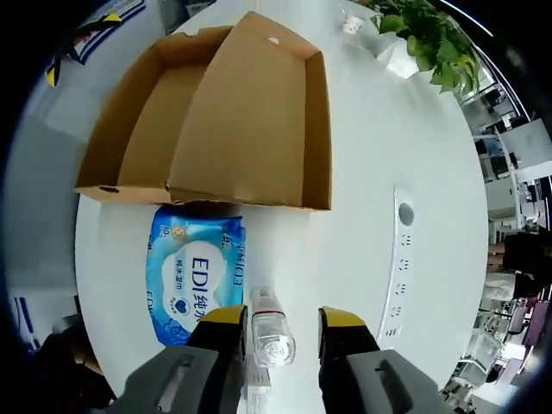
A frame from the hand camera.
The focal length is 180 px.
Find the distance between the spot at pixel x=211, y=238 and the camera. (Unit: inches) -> Estimated at 7.1 inches.
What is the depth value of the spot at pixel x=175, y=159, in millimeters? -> Roughly 126 millimeters.
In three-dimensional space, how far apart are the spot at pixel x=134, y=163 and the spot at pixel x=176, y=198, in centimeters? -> Straight line: 17.1 centimeters.
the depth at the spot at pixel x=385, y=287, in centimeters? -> The spot at pixel x=385, y=287 sits about 24.7 centimeters away.
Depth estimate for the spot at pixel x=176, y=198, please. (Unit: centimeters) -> Roughly 12.6 centimeters from the viewpoint.
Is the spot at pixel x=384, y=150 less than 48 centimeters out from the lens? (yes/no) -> yes
